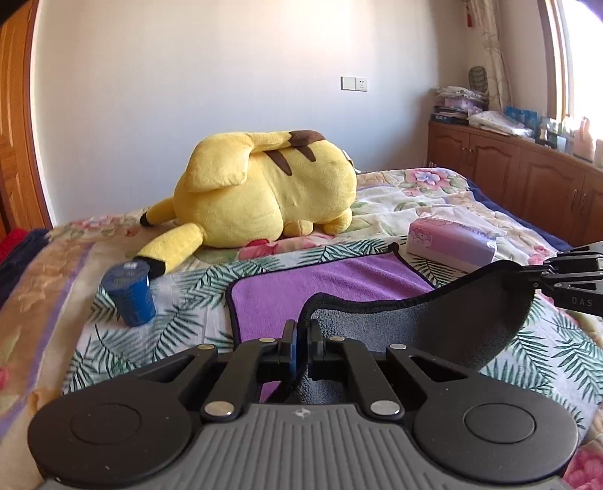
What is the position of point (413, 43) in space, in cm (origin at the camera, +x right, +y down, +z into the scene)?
(70.7, -141.4, 131.0)

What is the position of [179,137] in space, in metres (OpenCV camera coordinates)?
(-0.655, -0.653, 1.269)

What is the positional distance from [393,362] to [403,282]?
0.991 ft

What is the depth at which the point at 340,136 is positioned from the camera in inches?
60.18

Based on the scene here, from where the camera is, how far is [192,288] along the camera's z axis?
380mm

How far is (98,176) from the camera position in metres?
1.199

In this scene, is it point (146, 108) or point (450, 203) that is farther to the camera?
point (146, 108)

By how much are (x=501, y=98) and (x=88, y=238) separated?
2078 millimetres

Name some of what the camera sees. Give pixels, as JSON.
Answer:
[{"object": "window", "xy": [565, 57]}]

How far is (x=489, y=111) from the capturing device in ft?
4.100

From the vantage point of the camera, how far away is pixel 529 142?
0.932m

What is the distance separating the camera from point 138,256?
395 mm

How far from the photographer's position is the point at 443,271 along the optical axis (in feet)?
1.357

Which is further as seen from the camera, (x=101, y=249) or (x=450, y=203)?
(x=450, y=203)

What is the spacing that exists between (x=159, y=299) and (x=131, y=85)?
1.363m

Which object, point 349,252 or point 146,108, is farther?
point 146,108

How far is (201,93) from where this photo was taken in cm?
119.2

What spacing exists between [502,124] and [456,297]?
4.966ft
